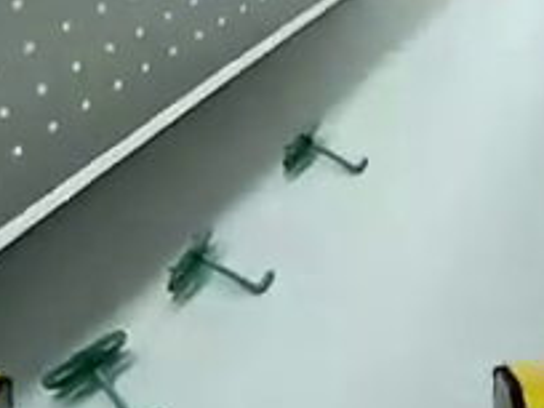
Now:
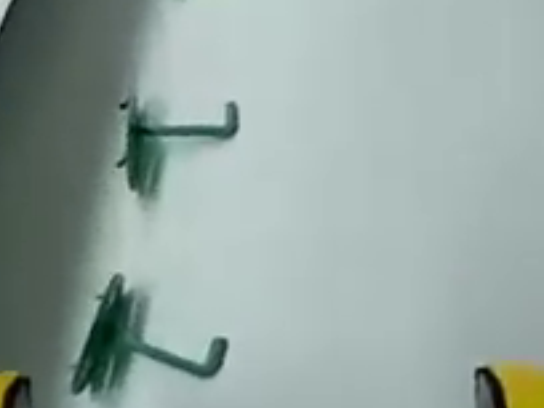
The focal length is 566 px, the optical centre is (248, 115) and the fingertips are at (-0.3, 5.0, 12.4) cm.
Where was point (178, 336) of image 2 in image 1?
[138, 396]
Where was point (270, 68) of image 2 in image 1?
[322, 262]
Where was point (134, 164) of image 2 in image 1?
[181, 275]
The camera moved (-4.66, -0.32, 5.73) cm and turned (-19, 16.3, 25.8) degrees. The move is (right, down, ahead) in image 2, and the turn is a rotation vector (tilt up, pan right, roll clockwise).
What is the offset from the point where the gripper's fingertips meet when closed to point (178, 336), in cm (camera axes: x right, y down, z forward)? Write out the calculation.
Same point in image 1: (138, 396)
Lens distortion: too large to triangulate
Depth by eye ≈ 18.1 cm
Right of the camera ≈ -2.4 cm
Down from the camera ≈ 7.5 cm
Offset = (right, down, depth) − fingertips = (-2.4, 7.5, 18.1) − (-0.3, 5.0, 12.4) = (-2.1, 2.5, 5.7) cm
Between the fingers? no
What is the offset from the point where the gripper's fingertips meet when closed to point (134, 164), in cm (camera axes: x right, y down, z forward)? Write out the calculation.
Same point in image 1: (181, 275)
Lens distortion: small
Without the rotation = (181, 275) rotated by (19, -16.3, -25.8) degrees = (57, 142)
Disparity in x = 57 − 134 = -77 px
Pixels from centre = 57 − 248 = -191 px
Depth = (focal length × move right − pixels from centre × move ahead) ÷ disparity = (566 × (-4.66) − (-191) × 5.73) ÷ (-77) = (-2637.56 − (-1094.43)) ÷ (-77) = -1543.13 ÷ (-77) = 20.0 cm
Right of the camera = (x − centre x) × depth ÷ focal length = (134 − 248) × 20.0 ÷ 566 = -4.0 cm
Down from the camera = (y − centre y) × depth ÷ focal length = (164 − 115) × 20.0 ÷ 566 = 1.7 cm
Offset = (right, down, depth) − fingertips = (-4.0, 1.7, 20.0) − (-0.3, 5.0, 12.4) = (-3.7, -3.3, 7.6) cm
Between the fingers? no
